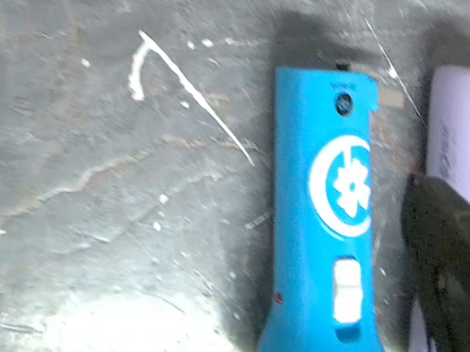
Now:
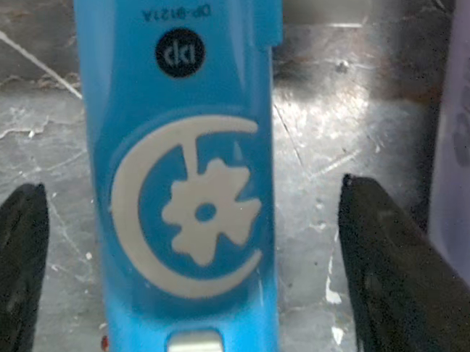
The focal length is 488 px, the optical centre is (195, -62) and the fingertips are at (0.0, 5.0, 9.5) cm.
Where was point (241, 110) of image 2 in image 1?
[366, 134]
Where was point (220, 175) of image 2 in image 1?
[357, 169]
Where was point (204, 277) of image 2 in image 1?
[351, 224]
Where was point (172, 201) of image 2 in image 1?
[339, 178]
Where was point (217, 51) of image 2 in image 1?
[357, 106]
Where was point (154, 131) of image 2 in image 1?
[333, 141]
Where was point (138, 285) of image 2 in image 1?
[325, 222]
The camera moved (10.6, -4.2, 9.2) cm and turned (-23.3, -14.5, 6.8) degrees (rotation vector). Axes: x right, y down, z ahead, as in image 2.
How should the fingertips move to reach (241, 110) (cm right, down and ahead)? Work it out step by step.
Match in image 1: (366, 134)
Lens distortion: small
With the camera's turn undone = (366, 134) rotated by (23.3, 14.5, -6.8) degrees = (516, -93)
Parallax in x = 516 − 241 = 275 px
Pixels from centre = 516 − 195 = 321 px
Depth = (focal length × move right − pixels from centre × move ahead) ÷ parallax = (488 × 10.6 − 321 × 9.2) ÷ 275 = (5172.8 − 2953.2) ÷ 275 = 2219.6 ÷ 275 = 8.1 cm
Right of the camera ≈ 0.8 cm
Down from the camera ≈ 2.7 cm
Offset = (right, down, depth) − fingertips = (0.8, 2.7, 8.1) − (0.0, 5.0, 9.5) = (0.8, -2.3, -1.4) cm
Would closing now pinch that exact spot? no
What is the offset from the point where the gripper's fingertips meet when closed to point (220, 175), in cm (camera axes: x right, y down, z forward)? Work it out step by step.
Match in image 1: (357, 169)
Lens distortion: small
With the camera's turn undone = (357, 169) rotated by (23.3, 14.5, -6.8) degrees = (503, -59)
Parallax in x = 503 − 220 = 283 px
Pixels from centre = 503 − 195 = 308 px
Depth = (focal length × move right − pixels from centre × move ahead) ÷ parallax = (488 × 10.6 − 308 × 9.2) ÷ 283 = (5172.8 − 2833.6) ÷ 283 = 2339.2 ÷ 283 = 8.3 cm
Right of the camera ≈ 0.4 cm
Down from the camera ≈ 3.8 cm
Offset = (right, down, depth) − fingertips = (0.4, 3.8, 8.3) − (0.0, 5.0, 9.5) = (0.4, -1.2, -1.2) cm
Would closing now pinch that exact spot? maybe
